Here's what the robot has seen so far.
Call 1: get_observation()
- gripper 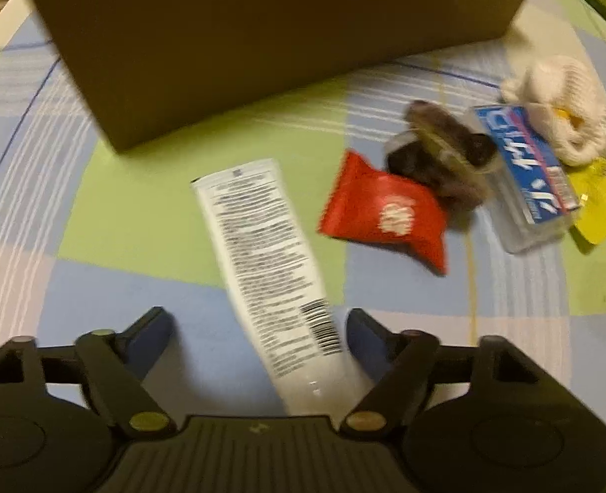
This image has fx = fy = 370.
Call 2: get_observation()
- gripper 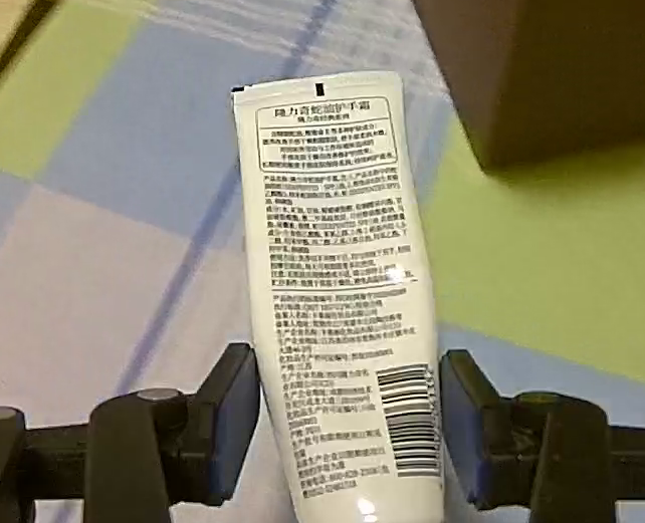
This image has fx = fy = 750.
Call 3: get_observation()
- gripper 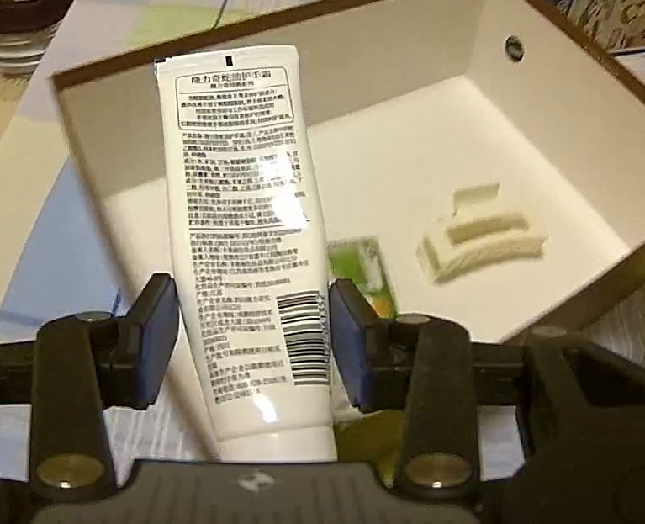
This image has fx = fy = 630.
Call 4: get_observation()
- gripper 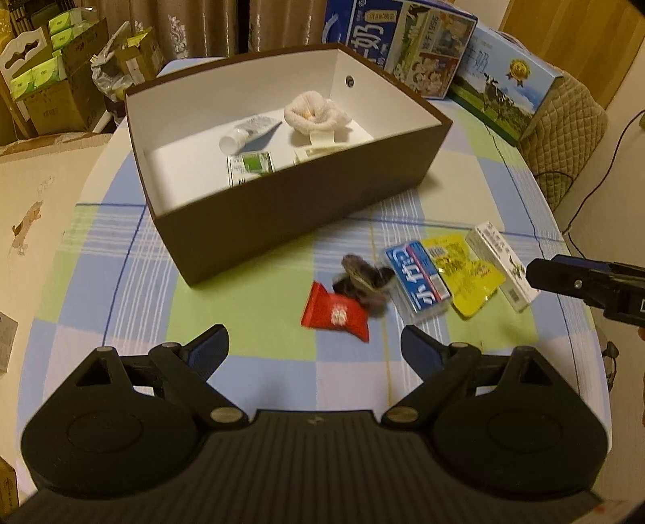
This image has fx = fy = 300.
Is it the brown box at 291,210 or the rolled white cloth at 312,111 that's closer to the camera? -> brown box
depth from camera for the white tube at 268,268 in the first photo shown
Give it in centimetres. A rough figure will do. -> 17
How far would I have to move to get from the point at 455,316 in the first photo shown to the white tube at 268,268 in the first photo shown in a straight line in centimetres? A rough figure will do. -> 10
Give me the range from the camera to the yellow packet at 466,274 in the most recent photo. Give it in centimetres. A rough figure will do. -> 32
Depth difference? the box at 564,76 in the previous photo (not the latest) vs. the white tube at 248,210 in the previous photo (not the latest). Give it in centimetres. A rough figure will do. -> 26
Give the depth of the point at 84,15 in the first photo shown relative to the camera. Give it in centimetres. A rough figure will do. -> 10
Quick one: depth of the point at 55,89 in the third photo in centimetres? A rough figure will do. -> 32
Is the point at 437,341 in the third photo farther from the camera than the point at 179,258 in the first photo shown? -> No
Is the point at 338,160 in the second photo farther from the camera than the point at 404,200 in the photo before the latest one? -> No
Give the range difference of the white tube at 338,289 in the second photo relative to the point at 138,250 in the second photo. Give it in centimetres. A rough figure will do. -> -11
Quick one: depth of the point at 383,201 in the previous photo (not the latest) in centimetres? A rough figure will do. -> 44
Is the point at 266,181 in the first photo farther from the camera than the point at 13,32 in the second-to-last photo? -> No
